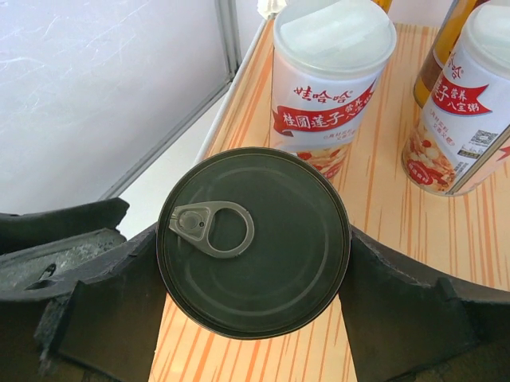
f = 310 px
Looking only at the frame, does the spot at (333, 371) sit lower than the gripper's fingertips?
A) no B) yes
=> B
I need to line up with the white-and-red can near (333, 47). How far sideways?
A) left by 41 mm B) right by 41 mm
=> B
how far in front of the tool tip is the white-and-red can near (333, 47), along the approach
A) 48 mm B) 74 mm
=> B
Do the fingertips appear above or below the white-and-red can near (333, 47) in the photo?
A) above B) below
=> B
